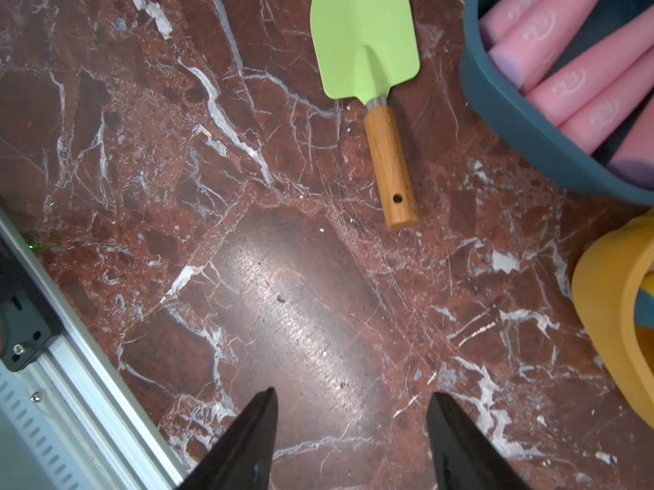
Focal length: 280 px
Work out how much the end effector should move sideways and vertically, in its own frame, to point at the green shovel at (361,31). 0.6 cm to the right and 13.0 cm up
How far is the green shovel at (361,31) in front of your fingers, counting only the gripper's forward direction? 19.0 cm
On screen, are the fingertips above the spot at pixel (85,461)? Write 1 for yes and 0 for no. 1
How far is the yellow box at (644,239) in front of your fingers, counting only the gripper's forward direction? 6.8 cm
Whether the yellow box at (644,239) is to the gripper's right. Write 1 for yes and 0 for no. 1
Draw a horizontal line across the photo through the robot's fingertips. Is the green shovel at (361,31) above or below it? above
